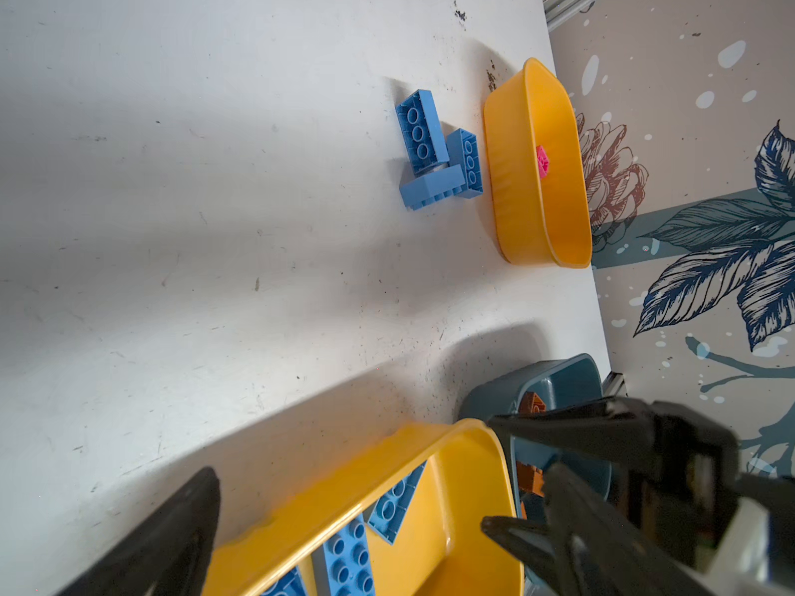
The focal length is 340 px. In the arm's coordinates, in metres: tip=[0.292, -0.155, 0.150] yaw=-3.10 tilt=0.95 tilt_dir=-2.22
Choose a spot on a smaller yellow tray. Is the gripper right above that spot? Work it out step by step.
Smaller yellow tray: pixel (441, 557)
Spot straight below the gripper: (219, 425)
Error right in the image: about 0.196 m
Error up in the image: about -0.124 m
Image right, in the arm's axes = (cos(yaw), sin(yaw)) = (cos(-3.10), sin(-3.10)) = (-0.999, -0.042)
Image up, in the arm's axes = (-sin(yaw), cos(yaw)) = (0.042, -0.999)
Move = error right * image right + error up * image up = 0.196 * (-0.999, -0.042) + (-0.124) * (0.042, -0.999) = (-0.201, 0.116) m
New position = tip + move = (0.292, -0.155) + (-0.201, 0.116) = (0.091, -0.039) m
Length of the move = sqrt((-0.201)^2 + 0.116^2) = 0.232 m
Lined up (within 0.02 m)? 0.232 >= 0.02, so no
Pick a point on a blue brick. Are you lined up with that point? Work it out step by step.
Blue brick: pixel (418, 116)
Spot straight below the gripper: (219, 425)
Error right in the image: about 0.143 m
Error up in the image: about 0.243 m
Image right, in the arm's axes = (cos(yaw), sin(yaw)) = (cos(-3.10), sin(-3.10)) = (-0.999, -0.042)
Image up, in the arm's axes = (-sin(yaw), cos(yaw)) = (0.042, -0.999)
Move = error right * image right + error up * image up = 0.143 * (-0.999, -0.042) + 0.243 * (0.042, -0.999) = (-0.133, -0.249) m
New position = tip + move = (0.292, -0.155) + (-0.133, -0.249) = (0.159, -0.404) m
Length of the move = sqrt((-0.133)^2 + (-0.249)^2) = 0.282 m
Lined up (within 0.02 m)? 0.282 >= 0.02, so no
